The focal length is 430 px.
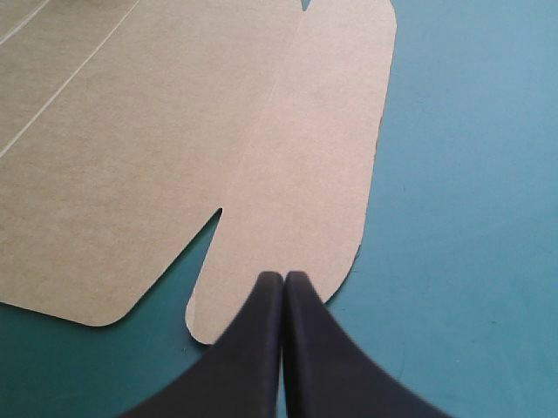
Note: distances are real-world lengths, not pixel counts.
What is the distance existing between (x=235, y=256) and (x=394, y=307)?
105mm

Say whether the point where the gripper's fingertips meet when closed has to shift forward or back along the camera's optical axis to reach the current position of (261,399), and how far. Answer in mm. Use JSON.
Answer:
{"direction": "back", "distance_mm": 59}

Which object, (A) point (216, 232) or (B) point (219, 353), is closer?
(B) point (219, 353)

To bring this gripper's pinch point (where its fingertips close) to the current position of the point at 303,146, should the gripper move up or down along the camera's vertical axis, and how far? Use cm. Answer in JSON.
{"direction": "up", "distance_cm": 6.6}

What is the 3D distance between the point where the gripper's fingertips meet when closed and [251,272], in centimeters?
15.6

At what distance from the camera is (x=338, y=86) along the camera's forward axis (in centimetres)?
38.9

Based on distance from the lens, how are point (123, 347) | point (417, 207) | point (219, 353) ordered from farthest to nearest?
point (417, 207) > point (123, 347) > point (219, 353)

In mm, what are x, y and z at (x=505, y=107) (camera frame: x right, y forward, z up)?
(200, 382, 72)

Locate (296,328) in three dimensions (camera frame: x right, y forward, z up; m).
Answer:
(0.004, 0.088, -0.029)

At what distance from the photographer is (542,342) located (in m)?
0.256

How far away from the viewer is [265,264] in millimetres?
279

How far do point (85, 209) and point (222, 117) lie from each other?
0.129 m

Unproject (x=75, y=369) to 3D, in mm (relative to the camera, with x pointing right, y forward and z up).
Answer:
(-111, 239, -100)

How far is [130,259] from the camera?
10.98 inches

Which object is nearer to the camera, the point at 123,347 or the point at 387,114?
the point at 123,347

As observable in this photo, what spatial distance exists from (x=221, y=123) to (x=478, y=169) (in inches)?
8.17

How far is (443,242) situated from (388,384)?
9.65 inches

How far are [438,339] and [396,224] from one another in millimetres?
81

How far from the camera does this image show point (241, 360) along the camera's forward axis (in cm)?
7.6

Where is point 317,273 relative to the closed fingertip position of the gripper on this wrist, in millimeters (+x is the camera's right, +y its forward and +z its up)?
(24, 154, -22)

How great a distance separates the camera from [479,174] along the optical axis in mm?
334

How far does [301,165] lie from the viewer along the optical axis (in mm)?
331

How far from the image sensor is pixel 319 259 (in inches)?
11.11

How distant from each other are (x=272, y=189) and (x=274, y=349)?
23.7 centimetres

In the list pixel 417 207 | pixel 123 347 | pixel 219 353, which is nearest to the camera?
pixel 219 353

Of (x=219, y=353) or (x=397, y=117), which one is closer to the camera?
(x=219, y=353)

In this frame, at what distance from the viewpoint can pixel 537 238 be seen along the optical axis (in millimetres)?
300
